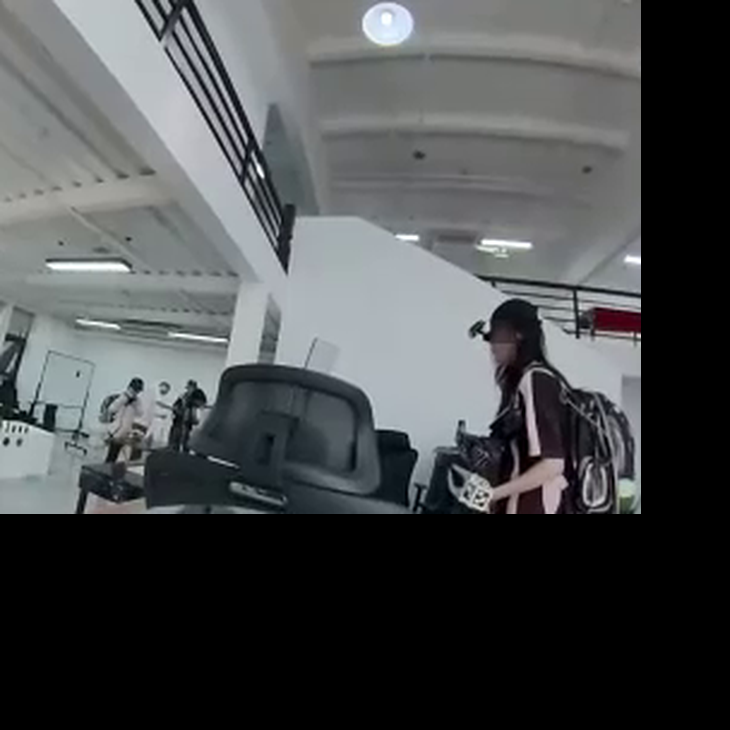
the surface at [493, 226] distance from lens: 27.8 ft
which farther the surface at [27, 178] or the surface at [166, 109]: the surface at [27, 178]
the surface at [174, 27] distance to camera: 6.3 ft
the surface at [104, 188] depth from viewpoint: 7.3 ft
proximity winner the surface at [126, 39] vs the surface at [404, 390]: the surface at [126, 39]
